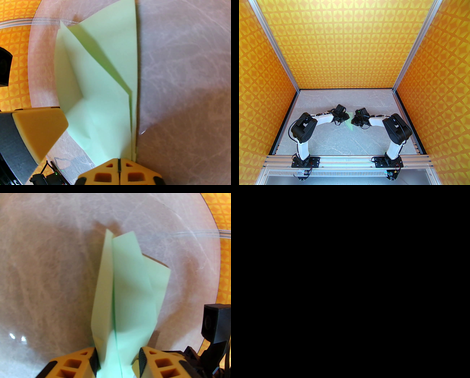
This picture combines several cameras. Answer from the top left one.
Prompt: Report the depth value at the paper at pixel <104, 108>. Use inches. Just the number.
Response: 3.3

Prompt: How far is the paper at pixel <104, 108> located from the point at <114, 113>, in inches? Just the number.
Response: 0.3

Prompt: In terms of distance to the camera, which is greater: the point at <114, 113> or the point at <203, 39>?
Response: point at <114, 113>

Prompt: closest to cam between the point at <69, 75> and the point at <150, 14>?
Response: point at <150, 14>

